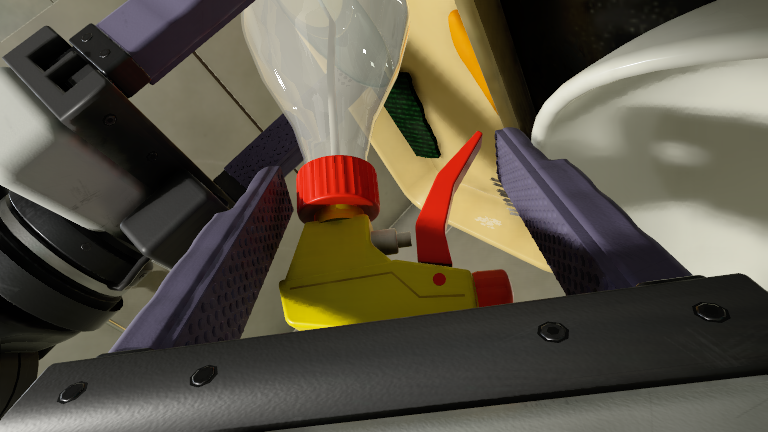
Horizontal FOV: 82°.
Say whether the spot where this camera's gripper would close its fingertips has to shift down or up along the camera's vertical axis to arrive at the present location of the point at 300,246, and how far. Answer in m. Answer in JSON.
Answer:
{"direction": "down", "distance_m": 0.033}

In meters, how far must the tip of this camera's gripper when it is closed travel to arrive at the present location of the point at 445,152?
0.465

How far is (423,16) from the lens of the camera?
453mm

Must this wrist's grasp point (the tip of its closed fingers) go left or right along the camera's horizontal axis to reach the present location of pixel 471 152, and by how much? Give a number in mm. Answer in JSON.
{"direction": "right", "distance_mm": 34}

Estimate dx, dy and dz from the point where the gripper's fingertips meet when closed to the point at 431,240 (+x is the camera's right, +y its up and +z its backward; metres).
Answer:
(0.016, -0.030, 0.037)

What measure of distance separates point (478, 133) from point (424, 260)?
0.061m

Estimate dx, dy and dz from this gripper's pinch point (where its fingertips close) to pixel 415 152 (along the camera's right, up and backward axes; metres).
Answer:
(0.046, 0.078, -0.481)

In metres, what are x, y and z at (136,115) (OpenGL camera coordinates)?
(-0.090, 0.036, -0.160)

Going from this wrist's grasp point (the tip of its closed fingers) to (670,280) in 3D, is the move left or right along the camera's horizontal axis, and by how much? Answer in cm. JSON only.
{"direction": "right", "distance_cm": 5.5}

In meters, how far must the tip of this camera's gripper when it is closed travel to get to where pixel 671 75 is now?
0.181

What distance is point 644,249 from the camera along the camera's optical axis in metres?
0.102

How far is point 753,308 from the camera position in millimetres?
68

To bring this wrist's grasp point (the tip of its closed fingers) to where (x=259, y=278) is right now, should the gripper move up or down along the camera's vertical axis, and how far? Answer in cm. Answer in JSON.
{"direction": "down", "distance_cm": 4.3}

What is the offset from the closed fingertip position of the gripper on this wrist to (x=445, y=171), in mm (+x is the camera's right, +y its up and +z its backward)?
(23, -2, 26)

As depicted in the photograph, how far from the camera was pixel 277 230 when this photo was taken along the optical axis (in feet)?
0.614

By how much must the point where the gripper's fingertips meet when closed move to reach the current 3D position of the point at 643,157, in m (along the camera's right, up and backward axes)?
(0.180, 0.020, -0.103)

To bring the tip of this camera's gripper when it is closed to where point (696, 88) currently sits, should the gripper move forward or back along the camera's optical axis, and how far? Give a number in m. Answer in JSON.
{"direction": "forward", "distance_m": 0.057}

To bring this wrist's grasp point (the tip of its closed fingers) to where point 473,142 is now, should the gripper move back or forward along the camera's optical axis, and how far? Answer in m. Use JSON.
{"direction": "back", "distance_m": 0.022}
